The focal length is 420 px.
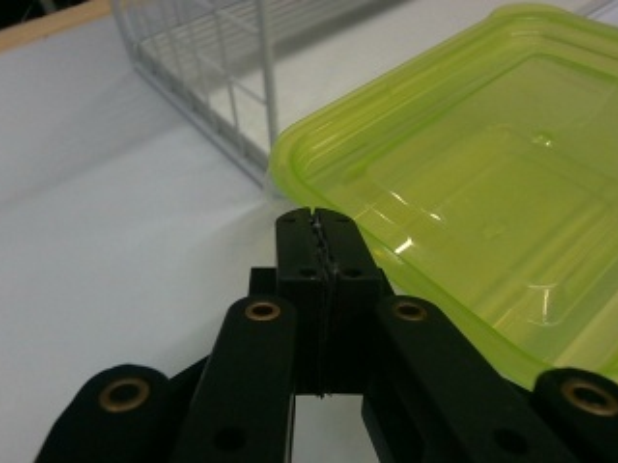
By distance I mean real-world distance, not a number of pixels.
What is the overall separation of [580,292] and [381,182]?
8.3cm

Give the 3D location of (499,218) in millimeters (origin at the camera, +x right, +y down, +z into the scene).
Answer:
(77, -5, 178)

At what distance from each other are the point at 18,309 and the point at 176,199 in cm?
7.4

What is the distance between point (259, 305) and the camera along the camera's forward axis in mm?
73

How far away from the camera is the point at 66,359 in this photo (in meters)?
0.133

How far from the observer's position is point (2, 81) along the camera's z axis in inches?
9.46

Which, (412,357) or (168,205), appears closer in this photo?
(412,357)

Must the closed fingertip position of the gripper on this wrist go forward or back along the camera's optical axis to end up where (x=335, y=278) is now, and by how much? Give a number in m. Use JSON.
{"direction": "back", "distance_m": 0.035}

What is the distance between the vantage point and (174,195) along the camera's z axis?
0.179 meters

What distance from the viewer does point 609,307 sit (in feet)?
0.461

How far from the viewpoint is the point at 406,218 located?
0.584 ft

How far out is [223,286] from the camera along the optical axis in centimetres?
15.2

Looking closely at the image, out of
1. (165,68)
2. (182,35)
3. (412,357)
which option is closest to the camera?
(412,357)

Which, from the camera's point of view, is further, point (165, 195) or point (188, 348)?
point (165, 195)

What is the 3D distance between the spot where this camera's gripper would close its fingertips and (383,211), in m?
0.076

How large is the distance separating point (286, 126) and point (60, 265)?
0.113m

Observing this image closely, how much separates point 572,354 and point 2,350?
18.1 centimetres

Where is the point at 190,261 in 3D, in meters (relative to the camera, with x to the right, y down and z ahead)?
(-0.046, 0.012, 0.159)

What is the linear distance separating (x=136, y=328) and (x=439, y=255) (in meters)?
0.117

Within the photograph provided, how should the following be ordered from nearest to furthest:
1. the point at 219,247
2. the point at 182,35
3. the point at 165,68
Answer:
the point at 219,247 < the point at 165,68 < the point at 182,35

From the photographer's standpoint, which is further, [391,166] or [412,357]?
[391,166]

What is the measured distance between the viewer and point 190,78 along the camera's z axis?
0.717 ft

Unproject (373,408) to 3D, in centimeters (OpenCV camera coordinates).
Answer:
(1.1, 3.2, 7.6)

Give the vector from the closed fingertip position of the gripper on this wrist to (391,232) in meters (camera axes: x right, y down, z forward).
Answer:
(0.033, -0.006, 0.061)

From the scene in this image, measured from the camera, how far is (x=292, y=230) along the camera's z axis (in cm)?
9.6

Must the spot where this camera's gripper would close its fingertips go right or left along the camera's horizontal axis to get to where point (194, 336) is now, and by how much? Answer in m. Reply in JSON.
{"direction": "left", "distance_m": 0.039}

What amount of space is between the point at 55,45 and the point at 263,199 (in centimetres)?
20.8
